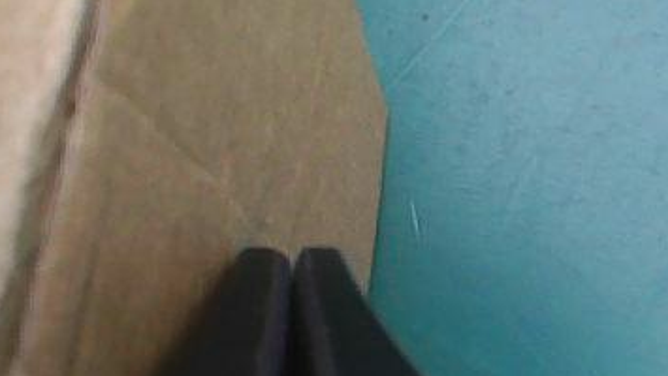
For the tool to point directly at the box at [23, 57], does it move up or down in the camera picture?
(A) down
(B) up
(B) up
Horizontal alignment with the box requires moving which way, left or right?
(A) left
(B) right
(A) left
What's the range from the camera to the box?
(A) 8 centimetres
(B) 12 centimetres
(A) 8 centimetres
